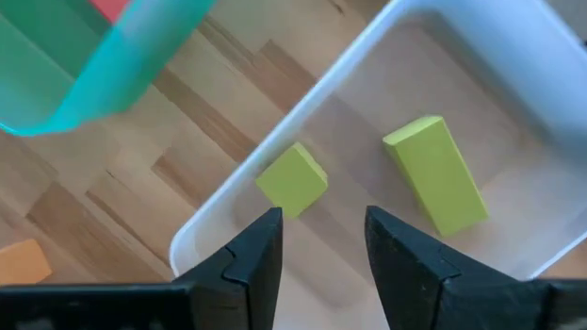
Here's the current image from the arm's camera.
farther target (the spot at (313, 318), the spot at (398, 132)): spot at (313, 318)
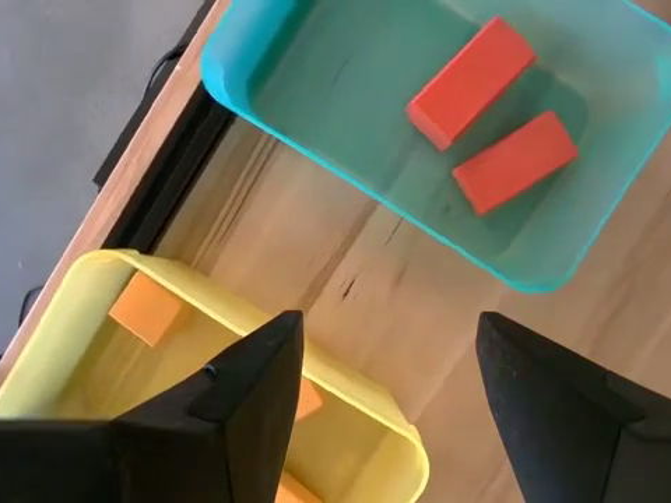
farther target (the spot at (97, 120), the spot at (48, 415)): spot at (97, 120)
